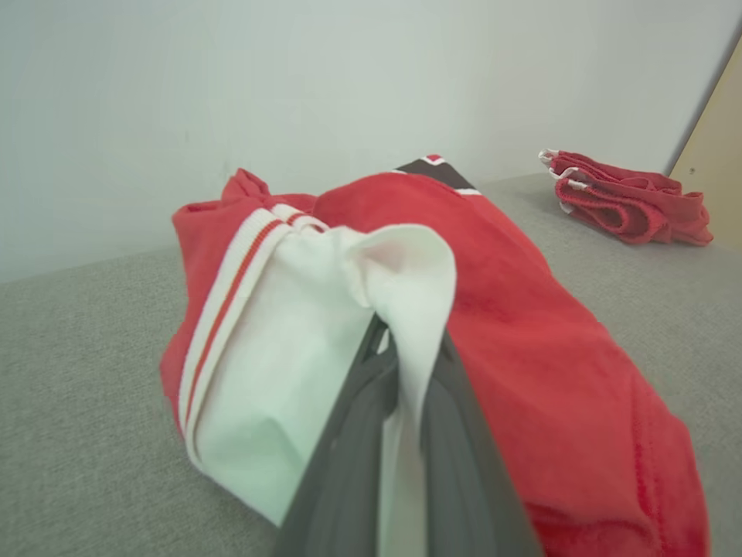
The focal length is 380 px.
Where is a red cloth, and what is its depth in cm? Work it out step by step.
Position in the image: (634, 203)
Endpoints: (556, 187), (707, 223)
Span in the image = sqrt((707 - 556)^2 + (223 - 187)^2) = 155 px
Real span ≈ 15.4 cm
Depth = focal length * real span / span in the image = 380 * 15.4 / 155 = 37.8 cm
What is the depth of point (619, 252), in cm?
36.6
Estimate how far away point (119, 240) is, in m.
0.415
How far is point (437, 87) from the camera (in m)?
0.545
